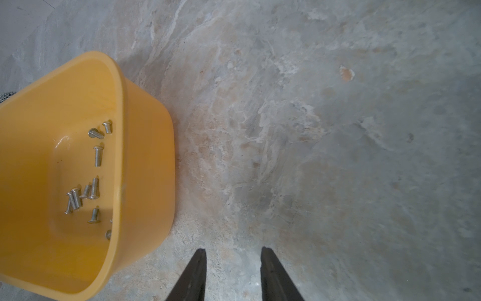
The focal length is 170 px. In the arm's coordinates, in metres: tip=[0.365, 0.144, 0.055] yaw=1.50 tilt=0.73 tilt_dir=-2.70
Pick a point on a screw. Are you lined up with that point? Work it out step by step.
Screw: pixel (94, 134)
Where the gripper would land, going straight down: (255, 236)
Gap right in the picture ≈ -0.200 m
Gap up in the picture ≈ 0.096 m
Picture right, in the arm's axes = (cos(yaw), sin(yaw)) = (cos(1.50), sin(1.50)) = (0.071, 0.997)
Picture up, in the arm's axes = (-sin(yaw), cos(yaw)) = (-0.997, 0.071)
Move = gap right × picture right + gap up × picture up = -0.200 × (0.071, 0.997) + 0.096 × (-0.997, 0.071) = (-0.110, -0.193) m
Goal = tip + move = (0.365, 0.144) + (-0.110, -0.193) = (0.255, -0.049) m
Distance to move = √((-0.110)² + (-0.193)²) = 0.222 m
Lined up (within 0.02 m)? 0.222 ≥ 0.02, so no
